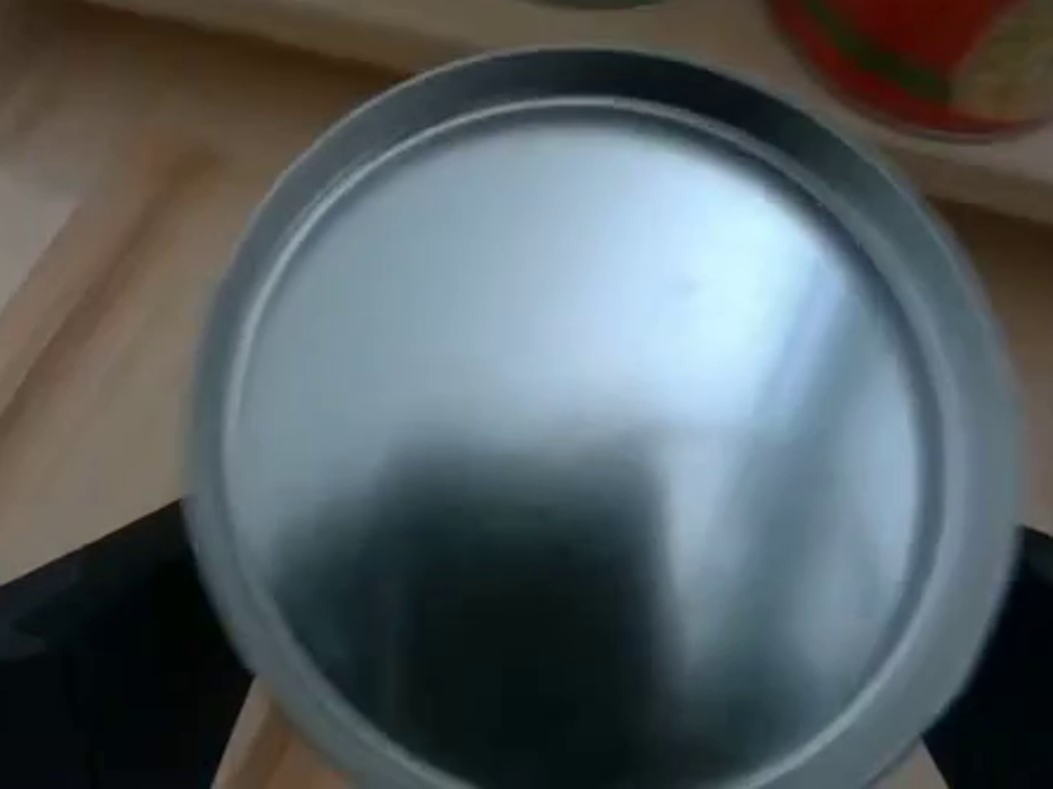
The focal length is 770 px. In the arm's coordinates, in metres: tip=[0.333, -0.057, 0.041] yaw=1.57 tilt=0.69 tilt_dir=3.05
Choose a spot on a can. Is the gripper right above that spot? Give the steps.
Can: pixel (964, 34)
Where the gripper would land: (576, 504)
Offset right in the image ≈ 0.065 m
Offset up in the image ≈ 0.075 m
Image right, in the arm's axes = (cos(yaw), sin(yaw)) = (cos(1.57), sin(1.57)) = (0.001, 1.000)
Image up, in the arm's axes = (-sin(yaw), cos(yaw)) = (-1.000, 0.001)
Move = offset right × image right + offset up × image up = 0.065 × (0.001, 1.000) + 0.075 × (-1.000, 0.001) = (-0.075, 0.065) m
Goal = tip + move = (0.333, -0.057) + (-0.075, 0.065) = (0.258, 0.008) m
Length of the move = √((-0.075)² + 0.065²) = 0.099 m
Lined up (within 0.02 m)? 0.099 ≥ 0.02, so no
